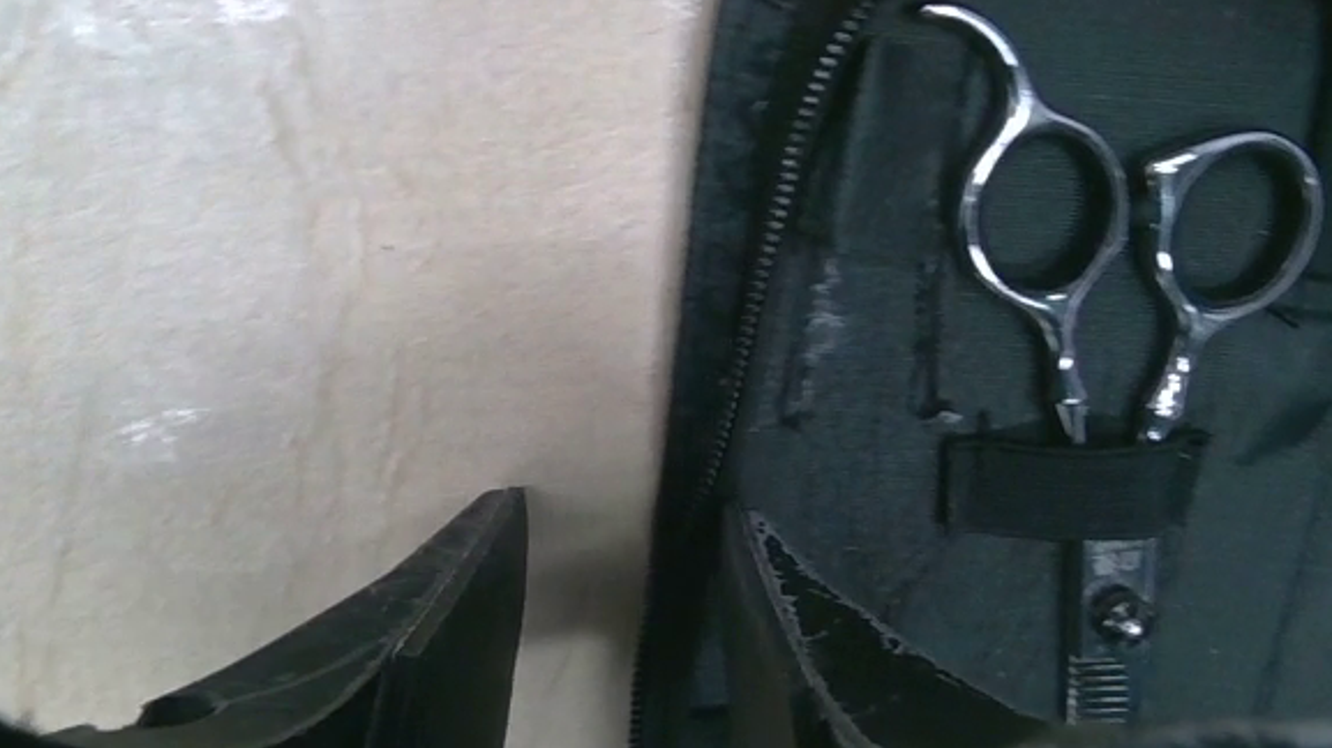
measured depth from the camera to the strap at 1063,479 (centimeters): 15
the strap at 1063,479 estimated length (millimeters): 40
